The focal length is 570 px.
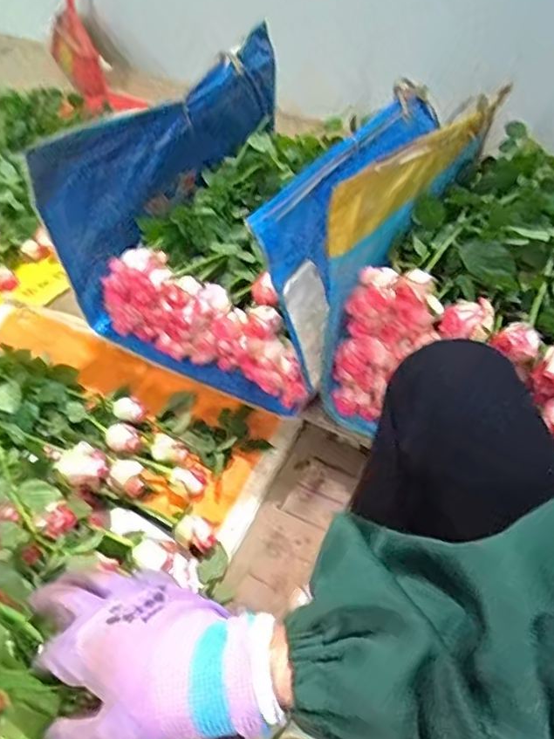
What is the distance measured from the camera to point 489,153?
970mm

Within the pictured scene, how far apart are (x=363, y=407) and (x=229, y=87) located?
57.0cm

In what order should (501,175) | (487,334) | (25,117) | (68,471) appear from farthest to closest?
(25,117) > (501,175) > (68,471) > (487,334)

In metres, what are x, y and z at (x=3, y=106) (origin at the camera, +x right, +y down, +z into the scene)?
(-0.681, -0.652, 1.469)

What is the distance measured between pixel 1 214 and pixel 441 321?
0.931 metres

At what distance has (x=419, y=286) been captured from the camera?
25.30 inches

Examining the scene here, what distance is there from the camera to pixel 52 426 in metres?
0.819

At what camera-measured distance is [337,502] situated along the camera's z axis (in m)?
0.791

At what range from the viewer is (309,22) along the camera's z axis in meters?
1.491

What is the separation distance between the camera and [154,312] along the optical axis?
829mm

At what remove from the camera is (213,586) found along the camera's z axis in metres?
0.701

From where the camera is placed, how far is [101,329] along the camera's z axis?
0.892 metres

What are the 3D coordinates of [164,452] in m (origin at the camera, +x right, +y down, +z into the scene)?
(-0.164, 0.122, 0.826)

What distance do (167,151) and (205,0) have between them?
982mm

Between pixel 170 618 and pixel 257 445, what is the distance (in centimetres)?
56.0

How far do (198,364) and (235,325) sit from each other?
0.125m

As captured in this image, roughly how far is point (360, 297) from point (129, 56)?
4.620 feet

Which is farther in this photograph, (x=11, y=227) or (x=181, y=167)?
(x=11, y=227)

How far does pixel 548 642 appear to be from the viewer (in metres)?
0.261

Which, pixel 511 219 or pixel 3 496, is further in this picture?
pixel 511 219

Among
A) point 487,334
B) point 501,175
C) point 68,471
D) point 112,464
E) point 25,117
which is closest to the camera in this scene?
point 487,334

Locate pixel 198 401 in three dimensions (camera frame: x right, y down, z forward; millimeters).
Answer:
(-126, 53, 913)

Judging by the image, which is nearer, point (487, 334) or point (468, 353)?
point (468, 353)
